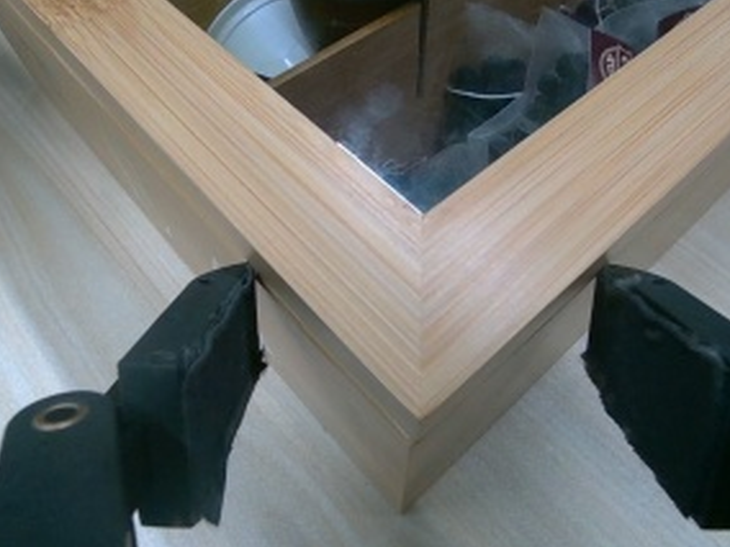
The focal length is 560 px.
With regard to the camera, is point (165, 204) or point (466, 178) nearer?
point (165, 204)

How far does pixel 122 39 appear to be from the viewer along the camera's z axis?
106 millimetres

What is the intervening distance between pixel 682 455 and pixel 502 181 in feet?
0.163

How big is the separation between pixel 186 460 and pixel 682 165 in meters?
0.085

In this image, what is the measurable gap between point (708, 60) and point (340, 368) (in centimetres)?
8.3

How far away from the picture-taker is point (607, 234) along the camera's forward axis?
0.258ft

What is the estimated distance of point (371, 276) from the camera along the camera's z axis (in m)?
0.085

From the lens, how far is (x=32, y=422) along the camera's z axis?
62mm

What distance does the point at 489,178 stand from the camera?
96 millimetres

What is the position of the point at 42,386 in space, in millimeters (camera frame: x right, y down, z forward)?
(-98, 34, 172)

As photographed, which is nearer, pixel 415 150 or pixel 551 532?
pixel 551 532

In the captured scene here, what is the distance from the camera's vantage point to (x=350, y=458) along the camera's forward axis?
0.155 metres

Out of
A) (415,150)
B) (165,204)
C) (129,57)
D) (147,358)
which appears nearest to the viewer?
(147,358)

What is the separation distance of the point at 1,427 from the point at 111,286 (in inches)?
2.04

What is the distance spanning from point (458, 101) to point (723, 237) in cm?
10.6

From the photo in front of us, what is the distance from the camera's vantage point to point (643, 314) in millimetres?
75

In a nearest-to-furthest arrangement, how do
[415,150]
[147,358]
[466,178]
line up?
[147,358] < [466,178] < [415,150]

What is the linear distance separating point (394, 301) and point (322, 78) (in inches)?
2.93

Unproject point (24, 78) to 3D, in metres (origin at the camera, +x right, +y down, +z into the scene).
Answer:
(-0.149, -0.086, 0.244)

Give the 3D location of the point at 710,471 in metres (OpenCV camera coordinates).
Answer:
(0.042, 0.024, 0.067)

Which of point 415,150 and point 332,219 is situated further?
point 415,150

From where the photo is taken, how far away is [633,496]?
15.0cm

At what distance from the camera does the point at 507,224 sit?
0.092 m
